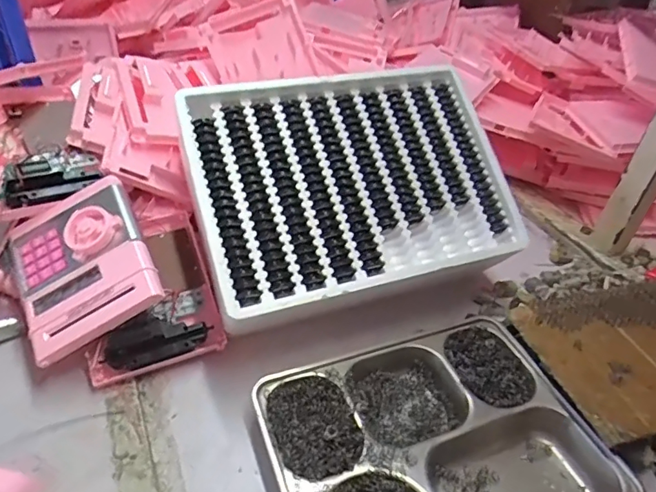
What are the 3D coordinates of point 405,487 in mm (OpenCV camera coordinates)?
(63, 195, 389)

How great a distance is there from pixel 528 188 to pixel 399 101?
0.354 metres

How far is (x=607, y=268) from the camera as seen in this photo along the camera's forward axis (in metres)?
0.663

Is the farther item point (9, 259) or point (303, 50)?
point (303, 50)

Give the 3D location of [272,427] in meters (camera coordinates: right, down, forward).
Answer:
(-0.048, 0.157, 0.414)

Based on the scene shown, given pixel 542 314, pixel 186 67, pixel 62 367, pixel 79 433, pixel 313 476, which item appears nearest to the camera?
pixel 313 476

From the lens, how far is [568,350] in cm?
48.4

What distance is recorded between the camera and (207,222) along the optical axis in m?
0.458

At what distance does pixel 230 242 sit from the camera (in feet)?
1.539

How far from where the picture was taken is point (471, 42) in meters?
0.897

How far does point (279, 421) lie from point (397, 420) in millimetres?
119

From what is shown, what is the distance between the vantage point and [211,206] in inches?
18.54

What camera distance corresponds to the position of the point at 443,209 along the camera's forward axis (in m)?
0.547

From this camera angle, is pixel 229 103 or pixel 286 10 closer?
pixel 229 103

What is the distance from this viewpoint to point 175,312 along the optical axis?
0.504 metres

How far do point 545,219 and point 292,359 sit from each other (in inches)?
18.91

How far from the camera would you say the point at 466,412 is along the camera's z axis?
453mm

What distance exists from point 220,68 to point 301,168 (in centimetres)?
21.6

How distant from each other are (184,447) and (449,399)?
25.5 centimetres

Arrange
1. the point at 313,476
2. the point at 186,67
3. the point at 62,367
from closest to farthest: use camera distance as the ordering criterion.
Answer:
the point at 313,476, the point at 62,367, the point at 186,67

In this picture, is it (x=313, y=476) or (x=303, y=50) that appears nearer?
(x=313, y=476)

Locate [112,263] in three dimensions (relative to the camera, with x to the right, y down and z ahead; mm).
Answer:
(-211, 17, 470)

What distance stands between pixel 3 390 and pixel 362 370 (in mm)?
348
